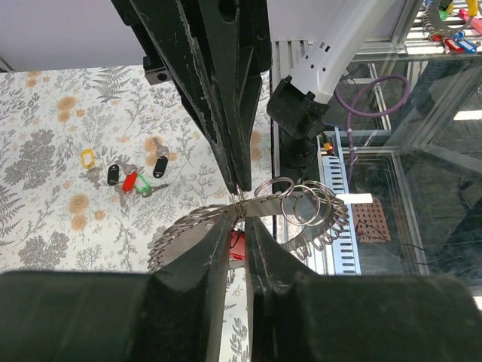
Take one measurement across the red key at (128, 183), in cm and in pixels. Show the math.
Actual size ≈ 3.7 cm
Edge pixels: (126, 191), (131, 173)
Apparent size = sqrt((131 - 126)^2 + (191 - 173)^2) = 19 px
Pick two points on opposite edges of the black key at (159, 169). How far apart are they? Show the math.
Actual size ≈ 4.5 cm
Edge pixels: (157, 177), (164, 156)
Apparent size = sqrt((164 - 157)^2 + (177 - 156)^2) = 22 px
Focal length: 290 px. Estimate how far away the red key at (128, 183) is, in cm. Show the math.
Depth = focal length * actual size / apparent size = 290 * 3.7 / 19 = 56.5 cm
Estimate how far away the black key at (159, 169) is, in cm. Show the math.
Depth = focal length * actual size / apparent size = 290 * 4.5 / 22 = 59.3 cm
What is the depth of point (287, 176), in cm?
53.3
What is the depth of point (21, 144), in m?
0.636
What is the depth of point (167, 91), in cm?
67.4
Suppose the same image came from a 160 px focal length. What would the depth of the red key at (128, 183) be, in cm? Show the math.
Depth = focal length * actual size / apparent size = 160 * 3.7 / 19 = 31.2 cm
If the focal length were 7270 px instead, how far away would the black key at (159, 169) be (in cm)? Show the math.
Depth = focal length * actual size / apparent size = 7270 * 4.5 / 22 = 1487.0 cm
